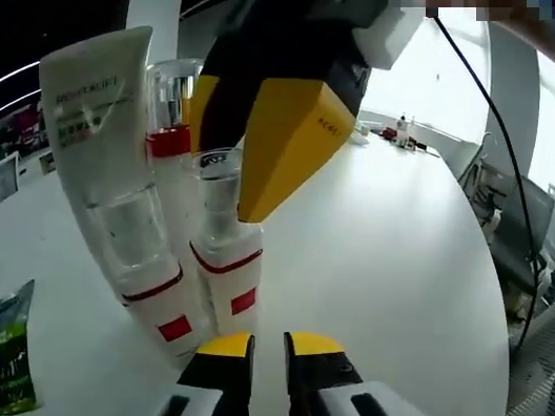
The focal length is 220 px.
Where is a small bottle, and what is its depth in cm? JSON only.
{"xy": [227, 249], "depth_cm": 8.3}
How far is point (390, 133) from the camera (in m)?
0.997
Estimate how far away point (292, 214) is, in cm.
28.1
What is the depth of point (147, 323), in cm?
8.1
